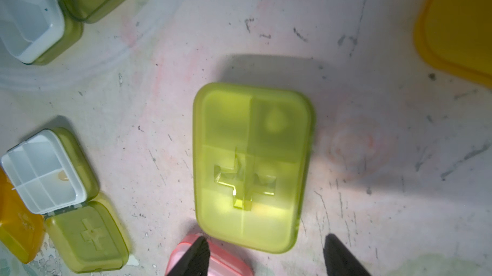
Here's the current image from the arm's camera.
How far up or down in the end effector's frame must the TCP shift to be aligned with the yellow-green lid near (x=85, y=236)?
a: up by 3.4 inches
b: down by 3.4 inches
b
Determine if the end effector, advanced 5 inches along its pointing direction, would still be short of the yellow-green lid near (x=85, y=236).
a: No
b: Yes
a
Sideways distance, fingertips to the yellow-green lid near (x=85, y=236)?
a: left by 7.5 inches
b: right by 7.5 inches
a
